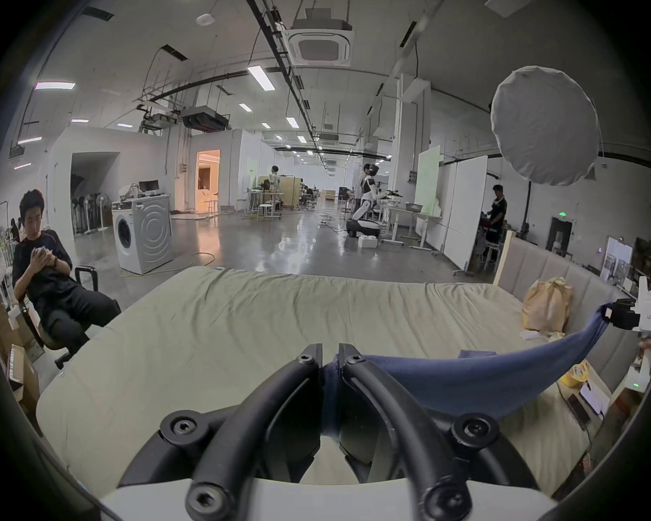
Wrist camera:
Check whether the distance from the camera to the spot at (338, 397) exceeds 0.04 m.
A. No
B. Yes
B
